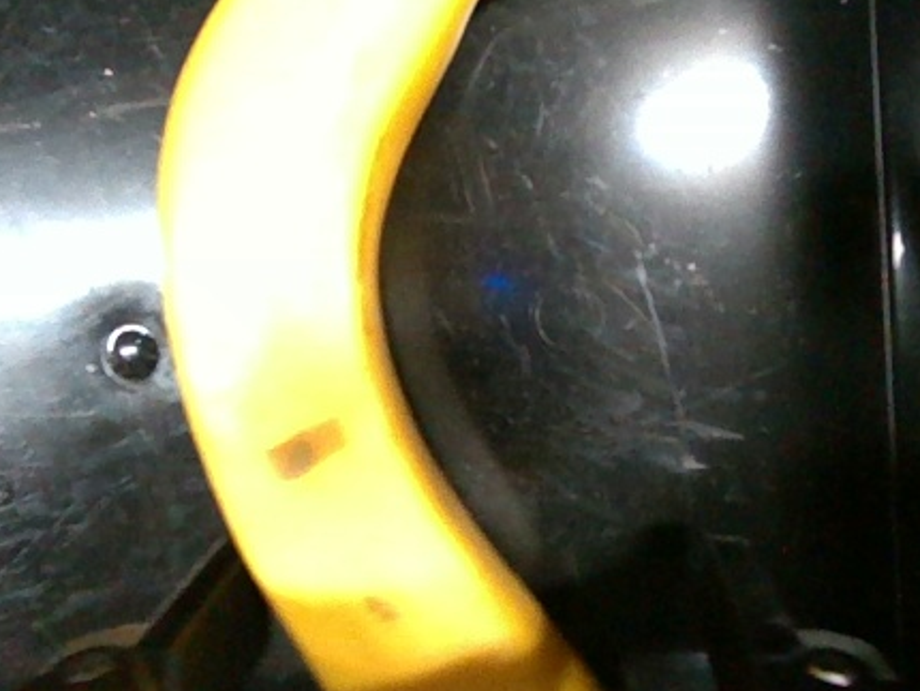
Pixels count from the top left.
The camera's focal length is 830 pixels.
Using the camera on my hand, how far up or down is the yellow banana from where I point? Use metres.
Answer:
up 0.100
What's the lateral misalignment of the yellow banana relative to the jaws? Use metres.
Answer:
left 0.023
